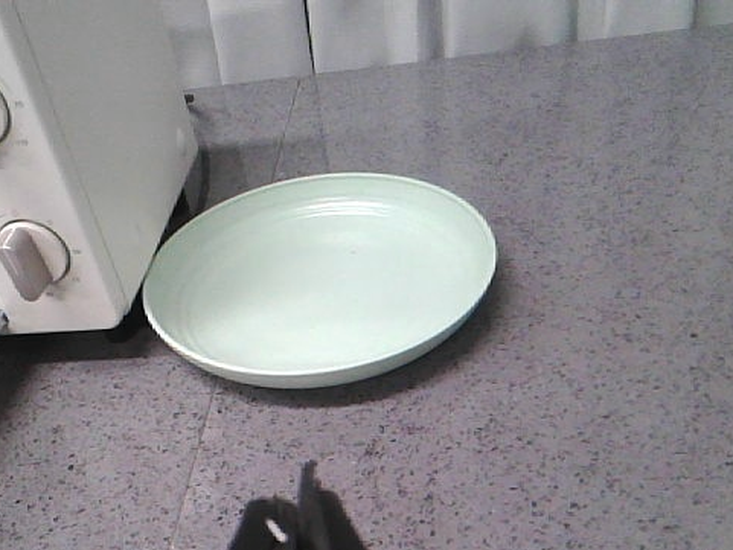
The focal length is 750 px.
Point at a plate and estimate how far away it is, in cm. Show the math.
Location: (320, 281)
Edges: (145, 305), (496, 257)
Span in the image = sqrt((496 - 145)^2 + (305 - 257)^2) = 354 px
Physical span ≈ 19.0 cm
Distance = focal length * physical span / span in the image = 750 * 19.0 / 354 = 40.3 cm
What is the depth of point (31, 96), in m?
0.321
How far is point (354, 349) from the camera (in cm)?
39.2
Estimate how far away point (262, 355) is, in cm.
39.8
